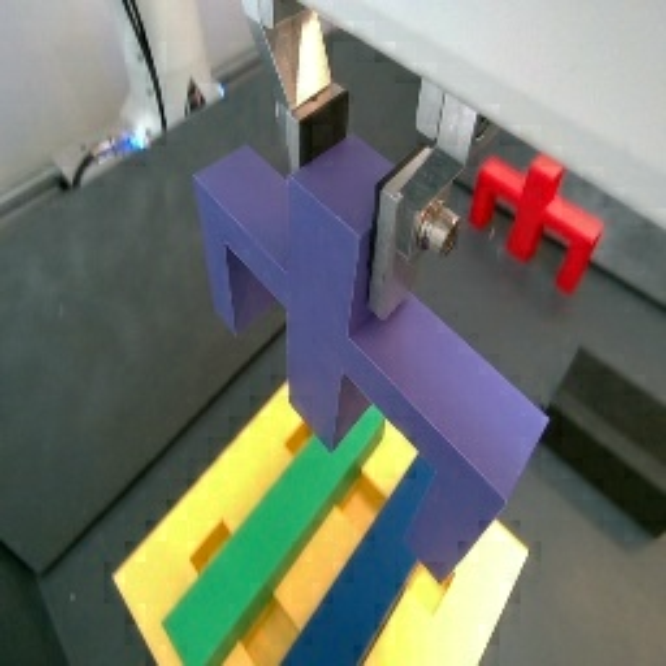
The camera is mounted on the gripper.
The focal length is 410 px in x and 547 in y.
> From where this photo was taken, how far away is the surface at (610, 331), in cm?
49 cm
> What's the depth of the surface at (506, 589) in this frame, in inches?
12 in
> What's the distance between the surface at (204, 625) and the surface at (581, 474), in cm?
36 cm
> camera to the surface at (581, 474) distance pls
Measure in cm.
40 cm
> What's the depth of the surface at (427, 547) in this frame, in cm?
17 cm
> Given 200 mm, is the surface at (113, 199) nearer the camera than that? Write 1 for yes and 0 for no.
0
